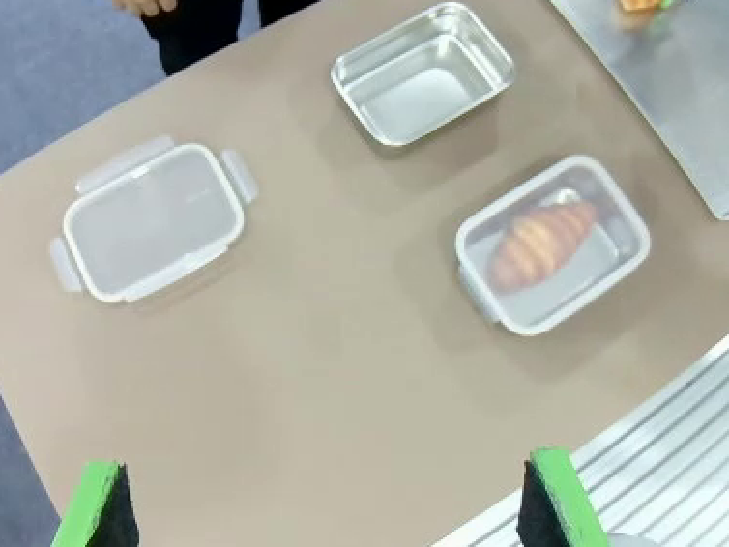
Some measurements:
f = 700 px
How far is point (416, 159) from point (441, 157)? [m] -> approx. 0.029 meters
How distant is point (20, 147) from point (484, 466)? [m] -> approx. 1.562 meters
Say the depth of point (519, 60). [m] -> approx. 0.810 meters
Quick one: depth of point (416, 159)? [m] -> approx. 0.770 meters
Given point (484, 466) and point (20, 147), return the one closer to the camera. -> point (484, 466)
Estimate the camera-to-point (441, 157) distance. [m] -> approx. 0.773 meters
